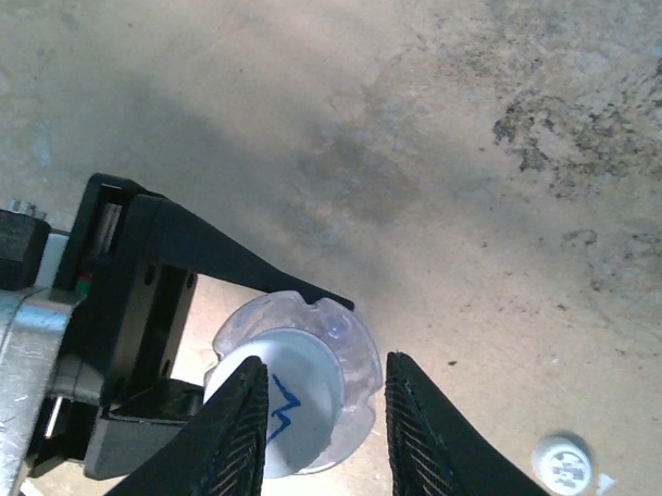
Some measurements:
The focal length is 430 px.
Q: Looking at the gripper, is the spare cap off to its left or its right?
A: Relative to the gripper, the spare cap is on the right.
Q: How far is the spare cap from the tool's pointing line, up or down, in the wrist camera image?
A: For the arm to point straight at the spare cap, its up/down shift in the gripper's own frame is 16.2 centimetres down.
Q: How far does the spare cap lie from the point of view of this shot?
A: The spare cap sits 25.0 centimetres from the camera.
